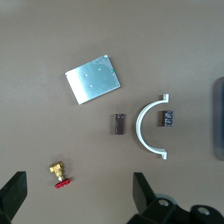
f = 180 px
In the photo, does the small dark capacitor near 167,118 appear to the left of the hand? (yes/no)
no
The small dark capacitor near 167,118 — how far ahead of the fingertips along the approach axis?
0.375 m
